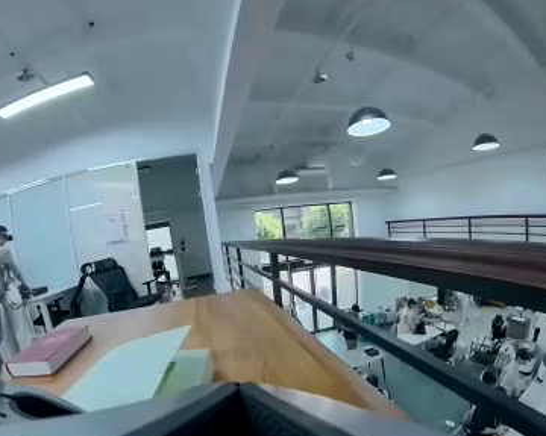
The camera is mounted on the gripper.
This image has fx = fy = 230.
Q: In this picture, how far from the camera is the point at (226, 218)? I need it in feet.
A: About 19.2 ft.
Q: Give me the depth of the point at (100, 129). I need it in feet.
A: About 9.2 ft.
Q: What's farther from the viewpoint: the point at (396, 341) or the point at (188, 123)?
A: The point at (188, 123).
Q: how far is it the point at (226, 218) to the point at (167, 188)
I need it in feet.
A: About 5.6 ft.
